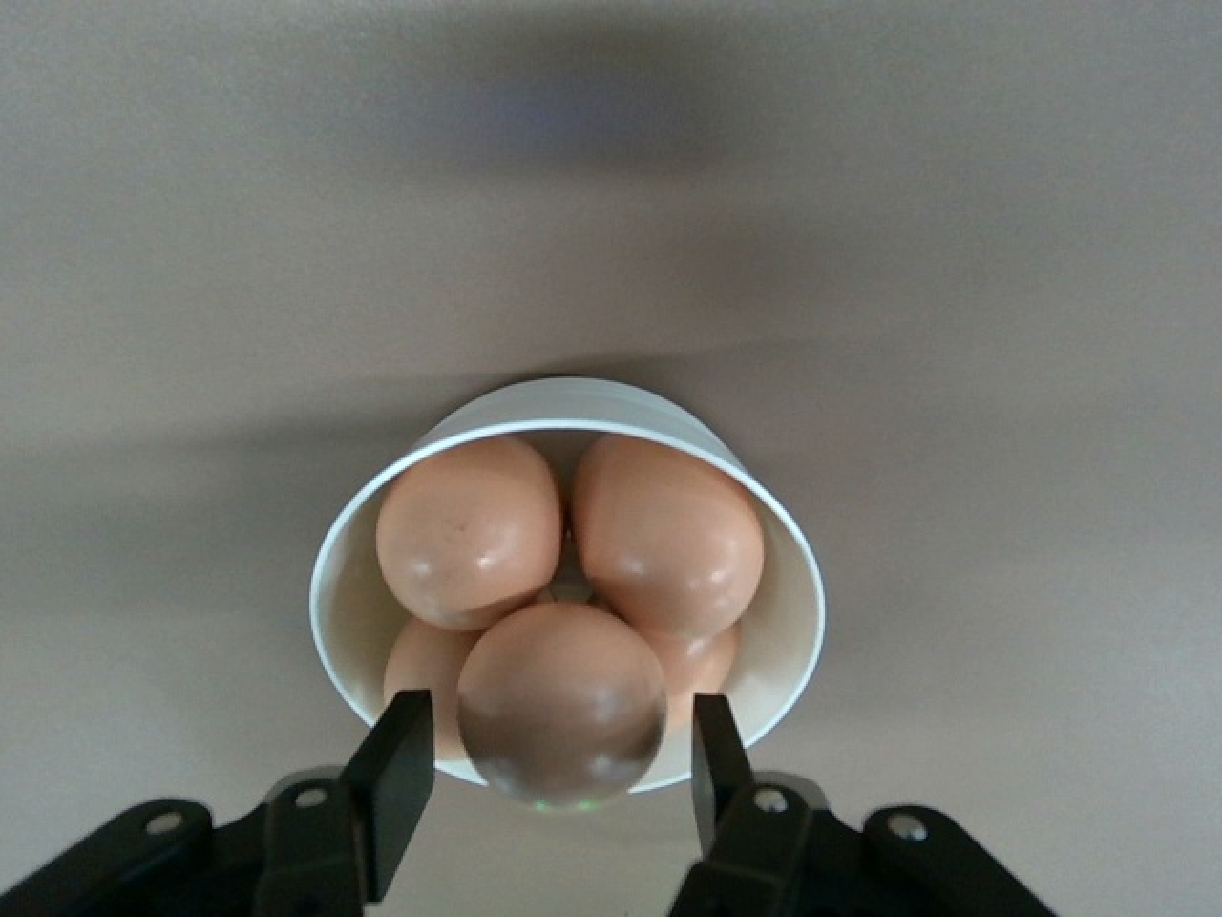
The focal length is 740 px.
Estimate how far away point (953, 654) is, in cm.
25.1
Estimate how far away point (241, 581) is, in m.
0.226
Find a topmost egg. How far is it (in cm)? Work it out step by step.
Pixel: (562, 700)
Endpoints: (457, 703), (667, 703)
Span in the image = 667 - 457 = 210 px
Actual span: about 4.3 cm
Depth = focal length * actual span / span in the image = 740 * 4.3 / 210 = 15.2 cm
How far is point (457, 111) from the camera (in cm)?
15.9
